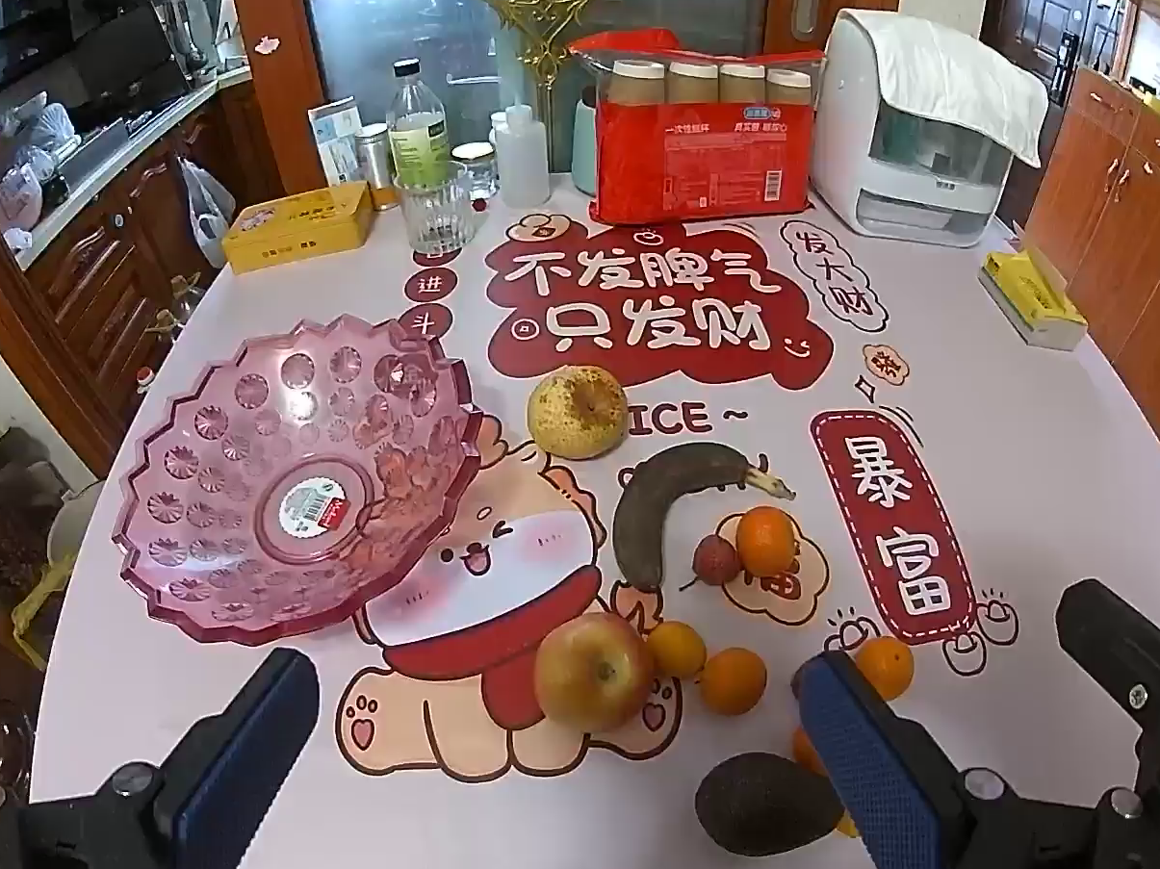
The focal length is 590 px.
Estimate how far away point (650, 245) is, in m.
0.618
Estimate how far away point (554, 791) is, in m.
0.303
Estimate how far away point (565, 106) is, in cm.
68.5
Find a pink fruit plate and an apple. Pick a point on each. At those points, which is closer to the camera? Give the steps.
Pink fruit plate: at (291, 486), depth ≈ 43.4 cm
Apple: at (595, 669), depth ≈ 29.4 cm
Compare the depths: 29.4 < 43.4
Answer: apple
